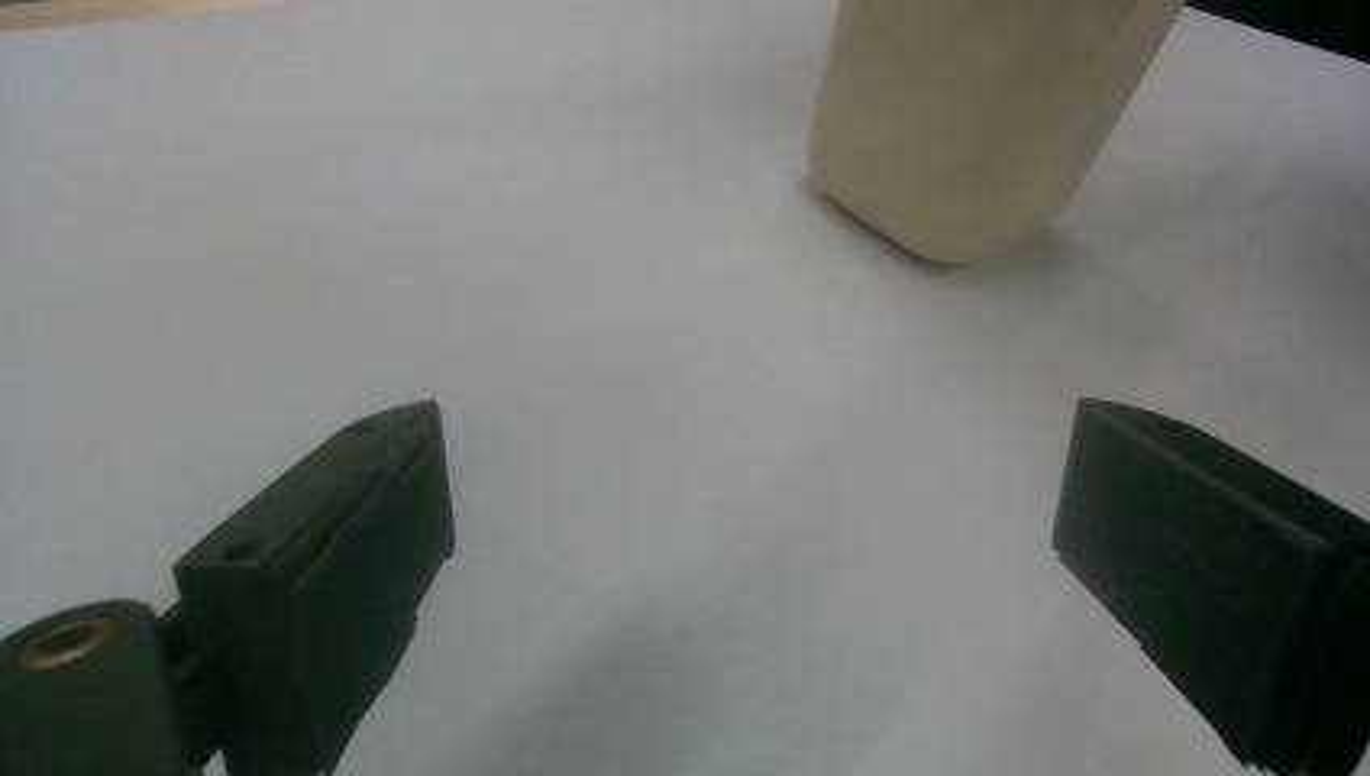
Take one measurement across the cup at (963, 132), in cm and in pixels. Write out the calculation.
Physical size ≈ 9.6 cm
Edge pixels: (812, 132), (1109, 132)
Size in the image = 1109 − 812 = 297 px
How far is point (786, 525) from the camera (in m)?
0.17
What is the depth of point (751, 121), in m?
0.30
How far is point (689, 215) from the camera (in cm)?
25.0
